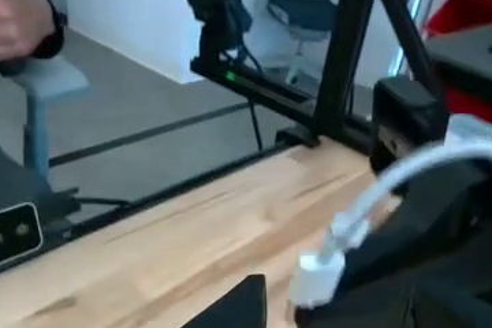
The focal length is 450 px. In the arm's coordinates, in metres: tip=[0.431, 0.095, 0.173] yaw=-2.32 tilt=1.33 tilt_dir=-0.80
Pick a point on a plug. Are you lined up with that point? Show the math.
Plug: pixel (317, 278)
Spot straight below the gripper: below the image
Gap right in the image ≈ -0.003 m
Gap up in the image ≈ 0.023 m
Image right, in the arm's axes = (cos(yaw), sin(yaw)) = (cos(-2.32), sin(-2.32)) = (-0.681, -0.732)
Image up, in the arm's axes = (-sin(yaw), cos(yaw)) = (0.732, -0.681)
Move = gap right * image right + gap up * image up = -0.003 * (-0.681, -0.732) + 0.023 * (0.732, -0.681) = (0.019, -0.013) m
Goal = tip + move = (0.431, 0.095) + (0.019, -0.013) = (0.450, 0.082) m
Length of the move = sqrt(0.019^2 + (-0.013)^2) = 0.023 m
Lined up (within 0.02 m)? 0.023 >= 0.02, so no
